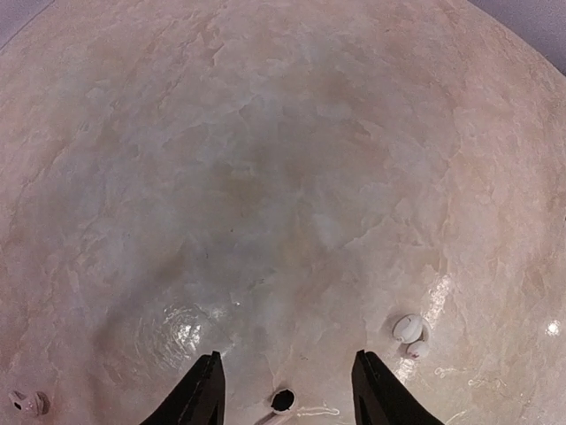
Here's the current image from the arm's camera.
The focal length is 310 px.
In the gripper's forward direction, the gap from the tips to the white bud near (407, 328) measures 5.0 cm.
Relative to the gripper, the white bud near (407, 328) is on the right.
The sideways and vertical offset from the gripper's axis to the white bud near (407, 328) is 6.7 cm to the right and 3.9 cm down.
